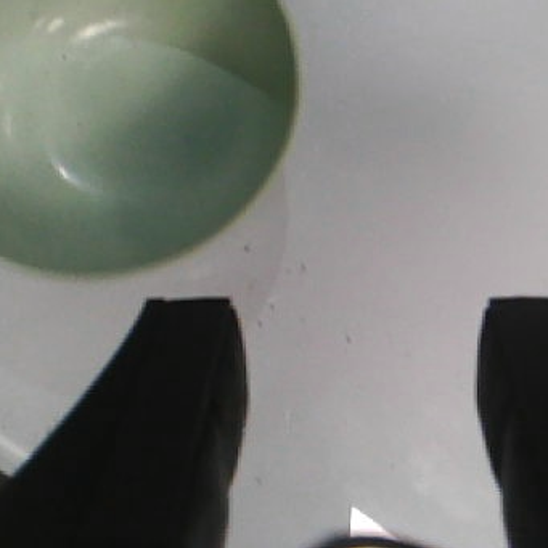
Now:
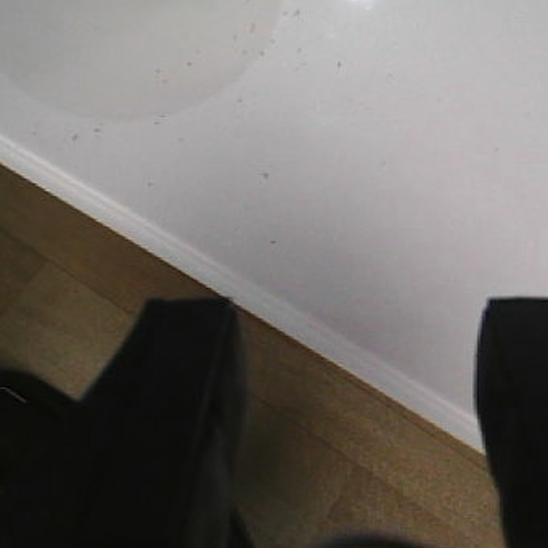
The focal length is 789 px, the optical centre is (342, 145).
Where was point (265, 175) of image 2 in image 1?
[262, 478]
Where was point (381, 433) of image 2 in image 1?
hidden
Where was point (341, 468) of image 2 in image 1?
hidden
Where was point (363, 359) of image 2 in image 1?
out of view
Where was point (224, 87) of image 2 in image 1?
hidden
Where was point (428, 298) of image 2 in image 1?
out of view
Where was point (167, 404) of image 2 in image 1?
on the gripper
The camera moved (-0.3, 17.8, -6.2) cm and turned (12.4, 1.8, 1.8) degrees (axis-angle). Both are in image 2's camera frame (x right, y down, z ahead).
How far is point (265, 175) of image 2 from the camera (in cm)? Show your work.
Same point in image 1: (262, 478)
Lens distortion: small
Corrected for the turn = (262, 478) rotated by (-12.4, -1.8, -1.8) degrees = (240, 708)
Parallax in y = 708 - 175 = 533 px
Pixels from centre = 708 - 145 = 563 px
Depth = (focal length × move down - pixels from centre × move ahead) / parallax = (789 × 17.8 - 563 × (-6.2)) / 533 = (14044.2 - (-3490.6)) / 533 = 17534.8 / 533 = 32.9 cm
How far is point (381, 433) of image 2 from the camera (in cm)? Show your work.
Same point in image 1: hidden, so can't triangulate
Depth ≈ 96.9 cm
